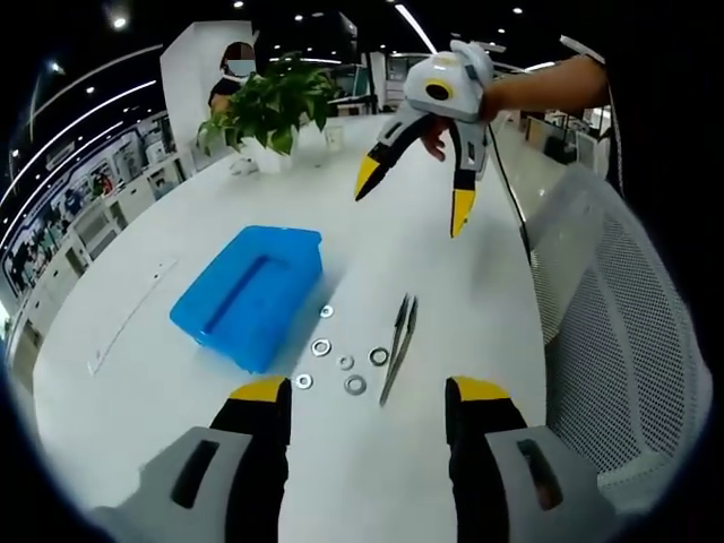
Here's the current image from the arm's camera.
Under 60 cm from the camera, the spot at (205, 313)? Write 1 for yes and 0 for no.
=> 1
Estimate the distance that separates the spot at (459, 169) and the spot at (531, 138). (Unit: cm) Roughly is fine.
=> approximately 524 cm
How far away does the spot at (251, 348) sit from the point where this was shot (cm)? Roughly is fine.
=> approximately 17 cm
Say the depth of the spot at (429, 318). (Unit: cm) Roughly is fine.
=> approximately 24 cm
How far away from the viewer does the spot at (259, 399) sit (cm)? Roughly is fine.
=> approximately 8 cm
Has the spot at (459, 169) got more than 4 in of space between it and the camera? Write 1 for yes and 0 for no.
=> 1
